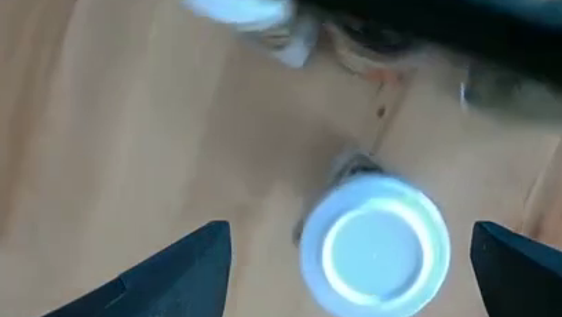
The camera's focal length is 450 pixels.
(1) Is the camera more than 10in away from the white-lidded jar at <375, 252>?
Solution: No.
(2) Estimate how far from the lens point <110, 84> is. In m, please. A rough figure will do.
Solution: 0.25m.
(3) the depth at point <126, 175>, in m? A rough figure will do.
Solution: 0.25m.
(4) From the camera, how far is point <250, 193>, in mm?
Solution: 243mm.
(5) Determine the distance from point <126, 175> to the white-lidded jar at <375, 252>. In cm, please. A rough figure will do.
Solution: 17cm.
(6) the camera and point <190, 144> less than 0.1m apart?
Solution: No.
